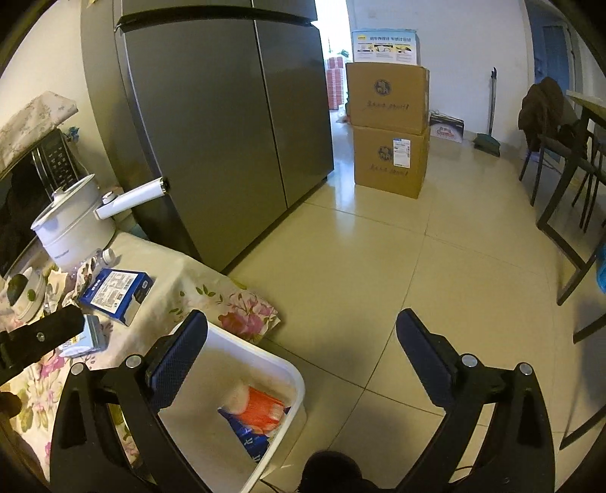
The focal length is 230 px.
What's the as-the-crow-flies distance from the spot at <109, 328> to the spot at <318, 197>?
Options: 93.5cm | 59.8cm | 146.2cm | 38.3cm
93.5cm
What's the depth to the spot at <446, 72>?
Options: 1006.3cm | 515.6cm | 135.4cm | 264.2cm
135.4cm
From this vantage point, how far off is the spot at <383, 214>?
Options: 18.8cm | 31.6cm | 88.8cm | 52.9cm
88.8cm
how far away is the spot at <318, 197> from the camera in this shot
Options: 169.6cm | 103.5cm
103.5cm
